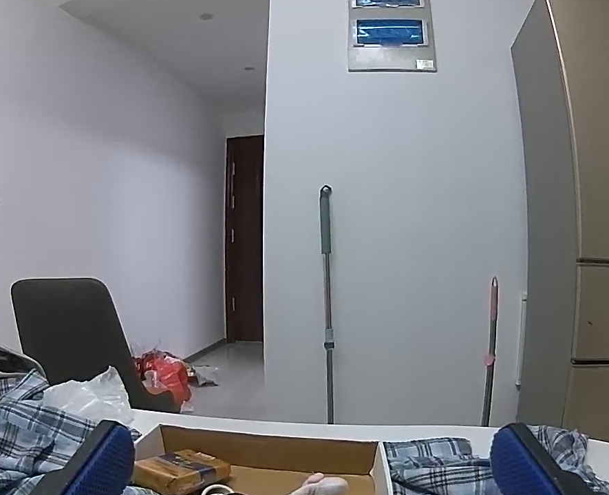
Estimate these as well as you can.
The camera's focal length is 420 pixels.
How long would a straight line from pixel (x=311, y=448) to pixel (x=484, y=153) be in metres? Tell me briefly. Around 1.31 meters, point to point.
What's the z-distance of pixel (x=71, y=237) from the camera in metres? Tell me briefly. About 2.17 meters from the camera.
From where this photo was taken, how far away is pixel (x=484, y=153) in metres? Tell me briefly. It's roughly 1.40 meters from the lens.
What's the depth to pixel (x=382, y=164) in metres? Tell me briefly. 1.48 meters.
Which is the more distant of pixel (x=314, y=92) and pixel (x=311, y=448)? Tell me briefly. Pixel (x=314, y=92), by depth.
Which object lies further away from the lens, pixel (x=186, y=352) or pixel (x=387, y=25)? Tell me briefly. Pixel (x=186, y=352) sits farther back.
